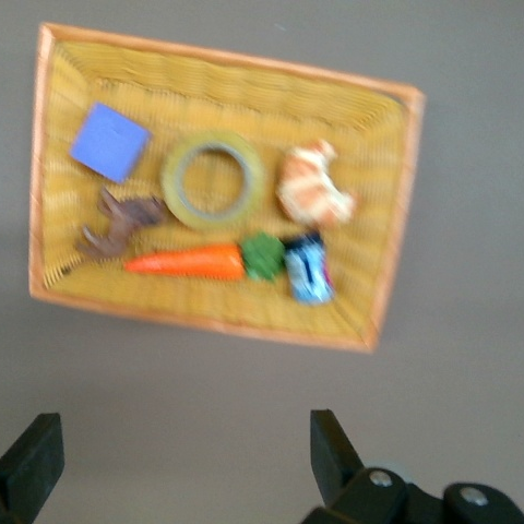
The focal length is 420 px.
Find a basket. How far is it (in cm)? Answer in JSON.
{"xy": [180, 90], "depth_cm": 47.4}
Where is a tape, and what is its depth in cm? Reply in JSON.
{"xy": [228, 142], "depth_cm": 46.5}
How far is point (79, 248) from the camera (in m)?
0.493
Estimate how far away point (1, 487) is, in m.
0.111
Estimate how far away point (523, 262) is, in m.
0.524
